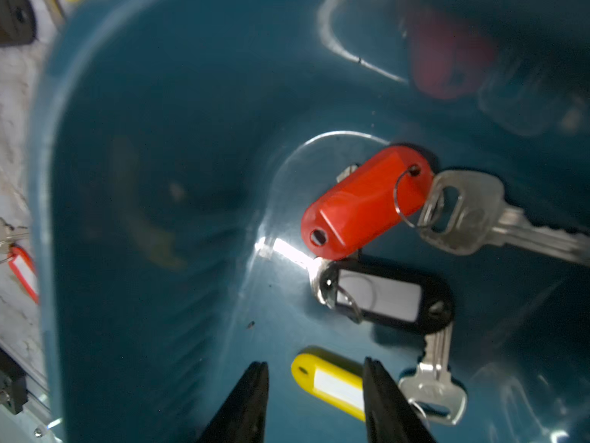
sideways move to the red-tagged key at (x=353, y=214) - 11 millimeters right
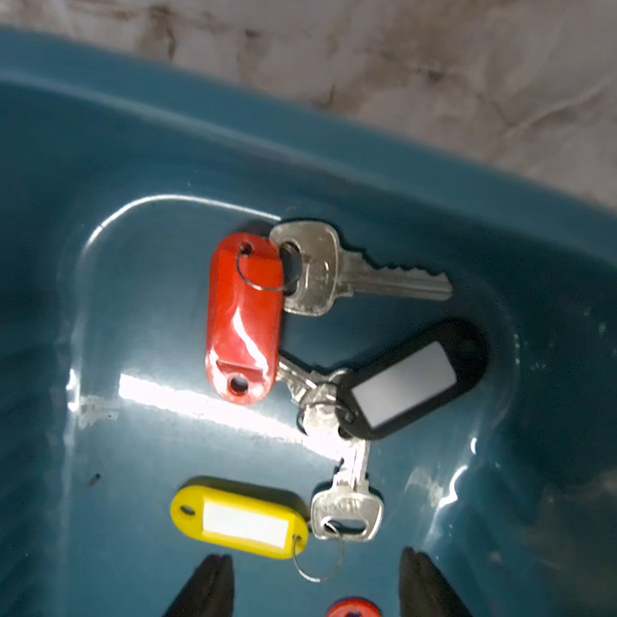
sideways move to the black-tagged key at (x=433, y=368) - 33 millimeters right
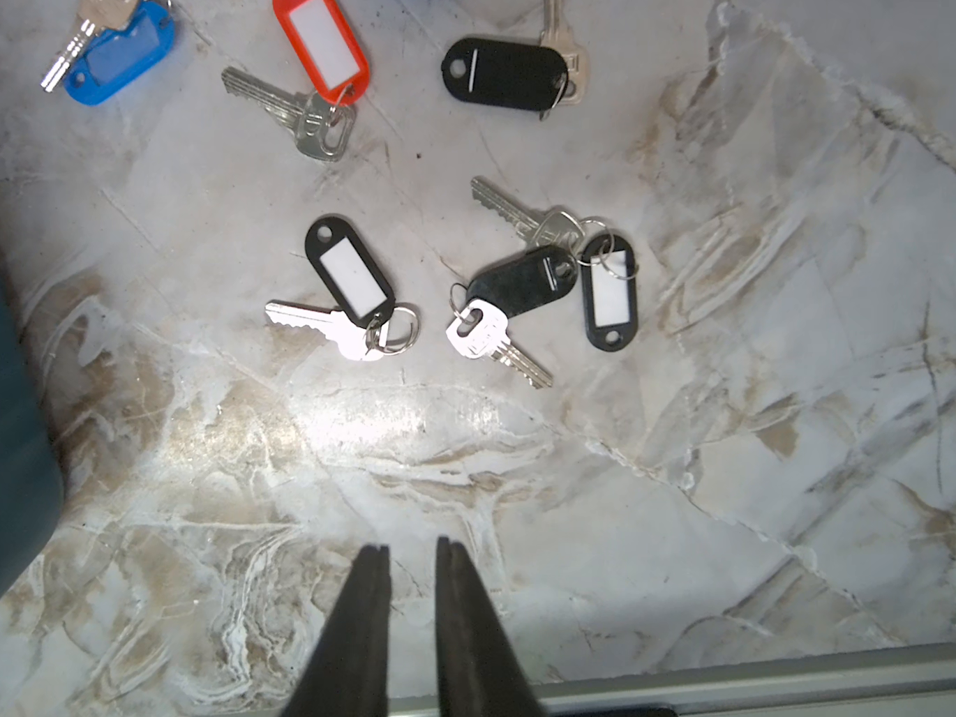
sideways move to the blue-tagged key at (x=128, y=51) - 109 millimeters left
